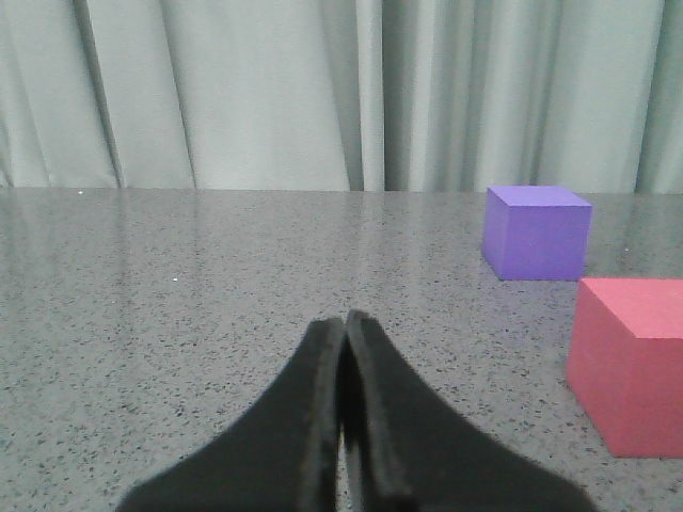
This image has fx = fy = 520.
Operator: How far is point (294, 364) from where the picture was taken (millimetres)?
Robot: About 95 millimetres from the camera.
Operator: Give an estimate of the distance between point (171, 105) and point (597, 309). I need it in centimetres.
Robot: Looks like 53.8 centimetres.
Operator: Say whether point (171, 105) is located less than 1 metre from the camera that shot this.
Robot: yep
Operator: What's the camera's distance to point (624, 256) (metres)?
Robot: It's 0.449 metres away.
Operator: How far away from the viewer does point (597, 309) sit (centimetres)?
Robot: It's about 24.4 centimetres away.
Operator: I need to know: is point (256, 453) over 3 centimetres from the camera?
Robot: yep
